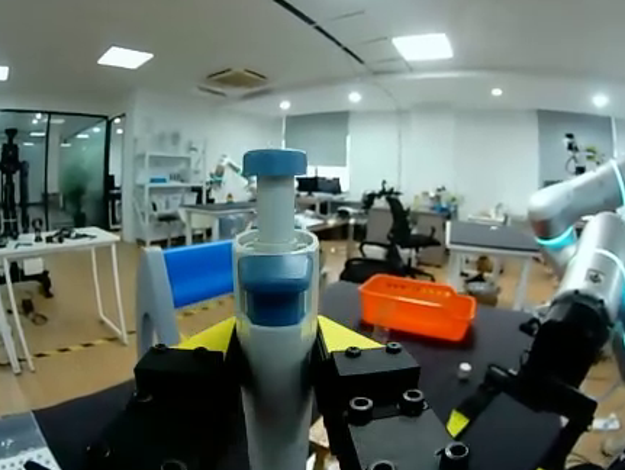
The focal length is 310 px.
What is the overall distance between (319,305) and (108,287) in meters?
2.701

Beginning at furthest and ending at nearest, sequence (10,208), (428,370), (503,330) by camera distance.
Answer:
(10,208) → (503,330) → (428,370)

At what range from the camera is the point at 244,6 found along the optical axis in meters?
2.085

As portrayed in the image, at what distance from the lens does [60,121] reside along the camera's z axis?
12.777 feet

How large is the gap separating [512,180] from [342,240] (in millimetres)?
3279

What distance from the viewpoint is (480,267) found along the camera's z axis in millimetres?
3635

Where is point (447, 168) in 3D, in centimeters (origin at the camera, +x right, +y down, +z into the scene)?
(236.9, -108.2, 491.5)

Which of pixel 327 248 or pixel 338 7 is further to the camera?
pixel 327 248

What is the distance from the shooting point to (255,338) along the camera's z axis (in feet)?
0.257

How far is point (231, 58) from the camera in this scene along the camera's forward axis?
3296mm

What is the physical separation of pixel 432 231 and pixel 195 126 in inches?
168.69

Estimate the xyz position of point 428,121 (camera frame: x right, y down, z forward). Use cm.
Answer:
(210.6, -194.6, 492.7)

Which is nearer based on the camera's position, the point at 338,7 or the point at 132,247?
the point at 338,7

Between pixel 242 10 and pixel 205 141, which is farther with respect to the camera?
pixel 205 141

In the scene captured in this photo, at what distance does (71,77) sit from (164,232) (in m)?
2.922

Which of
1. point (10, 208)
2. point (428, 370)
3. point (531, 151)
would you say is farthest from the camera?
point (531, 151)

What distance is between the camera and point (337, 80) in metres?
4.088

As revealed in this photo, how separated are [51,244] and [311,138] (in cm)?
553.2

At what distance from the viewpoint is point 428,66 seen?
130.57 inches

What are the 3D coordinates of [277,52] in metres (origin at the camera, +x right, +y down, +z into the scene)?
(-0.365, -2.149, 3.178)

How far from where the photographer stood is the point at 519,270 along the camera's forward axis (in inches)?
142.22

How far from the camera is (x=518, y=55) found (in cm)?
247.4

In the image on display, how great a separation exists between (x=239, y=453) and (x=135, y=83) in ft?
16.944
